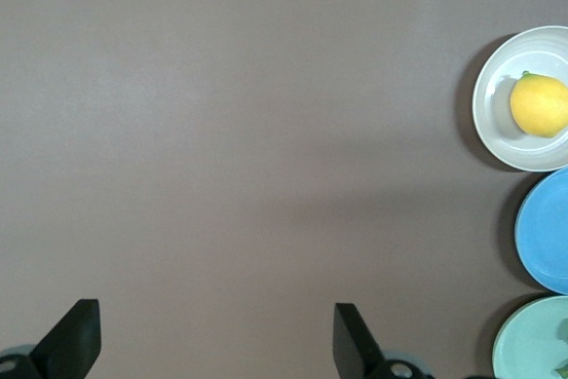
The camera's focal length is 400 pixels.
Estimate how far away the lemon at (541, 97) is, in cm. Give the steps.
True size ≈ 7.7 cm
Endpoints: (533, 135), (547, 76)
Size in the image = √((547 − 533)² + (135 − 76)²) = 61 px
Distance from the camera = focal length × true size ÷ size in the image = 400 × 7.7 ÷ 61 = 50.5 cm
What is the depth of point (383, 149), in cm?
57.7
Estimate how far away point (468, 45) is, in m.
0.558
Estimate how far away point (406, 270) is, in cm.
59.9
